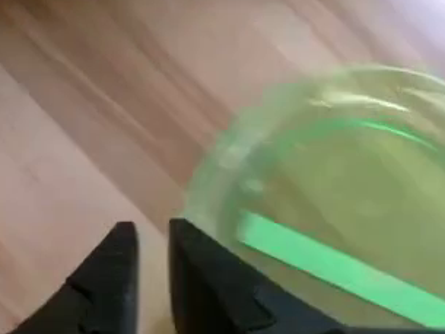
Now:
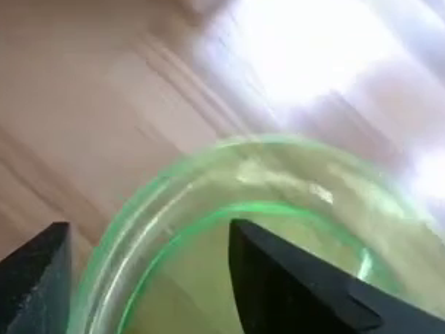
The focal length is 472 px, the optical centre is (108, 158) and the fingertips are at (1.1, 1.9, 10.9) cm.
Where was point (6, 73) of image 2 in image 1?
[181, 21]
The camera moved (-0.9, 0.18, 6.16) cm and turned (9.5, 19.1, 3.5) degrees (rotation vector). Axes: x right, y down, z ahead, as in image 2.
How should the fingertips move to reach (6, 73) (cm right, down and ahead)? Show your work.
Same point in image 1: (181, 21)
Lens distortion: small
With the camera's turn undone = (181, 21) rotated by (-9.5, -19.1, -3.5) degrees = (16, 103)
Parallax in y = 103 − 73 = 30 px
Pixels from centre = 103 − 158 = -55 px
Depth = (focal length × move down − pixels from centre × move ahead) ÷ parallax = (472 × 0.18 − (-55) × 6.16) ÷ 30 = (84.96 − (-338.8)) ÷ 30 = 423.76 ÷ 30 = 14.1 cm
Right of the camera = (x − centre x) × depth ÷ focal length = (6 − 108) × 14.1 ÷ 472 = -3.0 cm
Down from the camera = (y − centre y) × depth ÷ focal length = (73 − 158) × 14.1 ÷ 472 = -2.5 cm
Offset = (right, down, depth) − fingertips = (-3.0, -2.5, 14.1) − (1.1, 1.9, 10.9) = (-4.1, -4.4, 3.2) cm
Would the fingertips close on that exact spot? no
